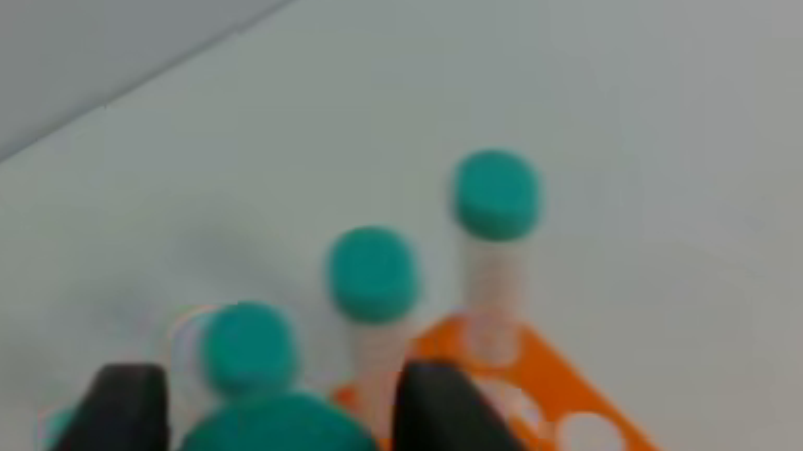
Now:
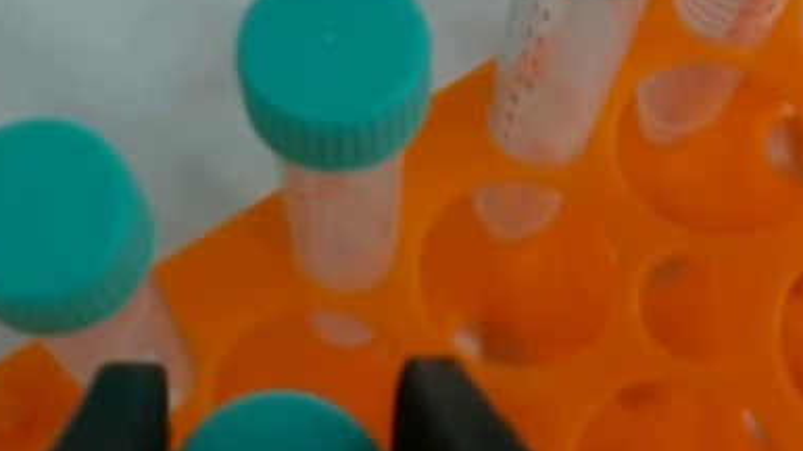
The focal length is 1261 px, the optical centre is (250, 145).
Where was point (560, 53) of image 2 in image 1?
out of view
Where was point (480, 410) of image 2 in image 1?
on the gripper
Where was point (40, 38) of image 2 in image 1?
out of view
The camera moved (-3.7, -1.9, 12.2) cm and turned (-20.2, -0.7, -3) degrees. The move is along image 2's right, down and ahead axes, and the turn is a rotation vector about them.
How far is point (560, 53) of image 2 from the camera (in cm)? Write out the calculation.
Same point in image 1: out of view, so can't triangulate
Depth by eye ≈ 15.9 cm
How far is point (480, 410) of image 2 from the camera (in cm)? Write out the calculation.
Same point in image 1: it moves with the camera, so can't triangulate
Depth by eye ≈ 10.9 cm
